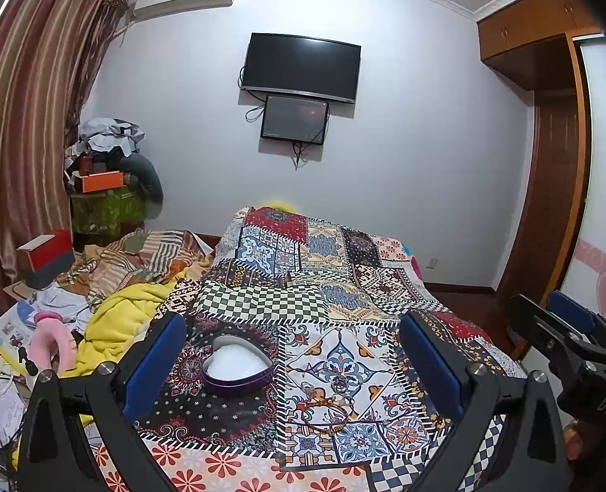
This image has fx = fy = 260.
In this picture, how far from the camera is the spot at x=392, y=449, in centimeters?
It's roughly 22.7 centimeters from the lens.
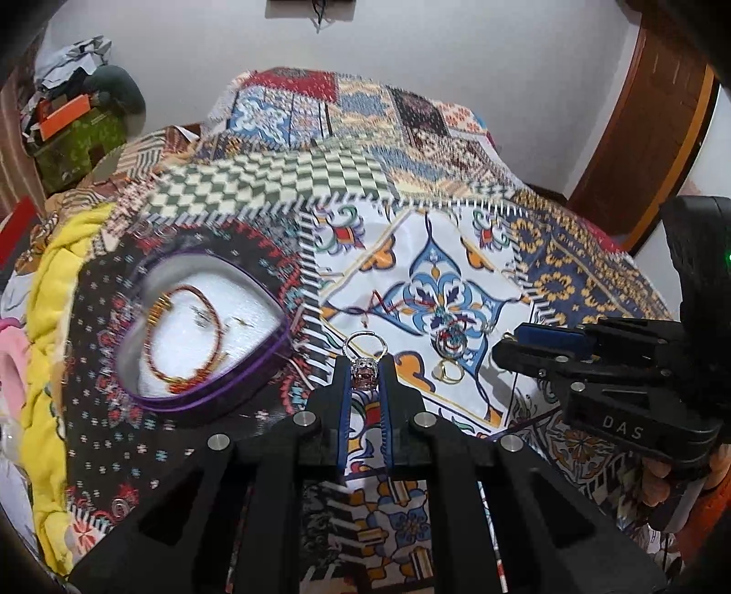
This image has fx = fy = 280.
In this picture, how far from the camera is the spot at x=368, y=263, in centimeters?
It's roughly 21.1 centimeters from the lens.
